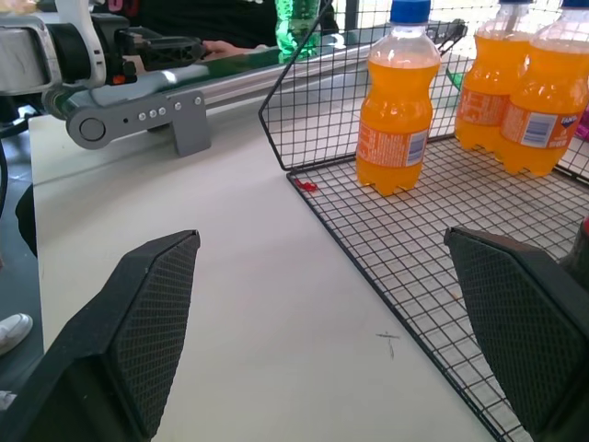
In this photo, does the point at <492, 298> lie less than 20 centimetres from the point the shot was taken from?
Yep.

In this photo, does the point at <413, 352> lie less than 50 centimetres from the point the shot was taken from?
Yep.

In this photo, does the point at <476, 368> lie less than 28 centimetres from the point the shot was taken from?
Yep.

